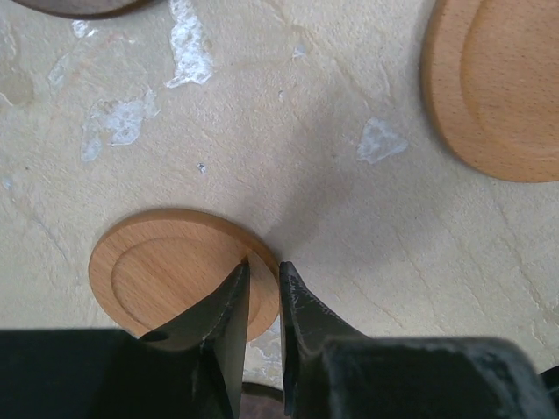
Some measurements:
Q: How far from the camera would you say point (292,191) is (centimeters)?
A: 13.4 cm
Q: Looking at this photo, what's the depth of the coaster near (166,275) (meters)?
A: 0.153 m
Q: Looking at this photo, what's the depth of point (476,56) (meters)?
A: 0.098 m
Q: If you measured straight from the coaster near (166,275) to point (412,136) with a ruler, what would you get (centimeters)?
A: 11.7 cm
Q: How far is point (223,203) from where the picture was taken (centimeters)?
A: 13.9 cm
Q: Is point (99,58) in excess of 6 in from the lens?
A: no
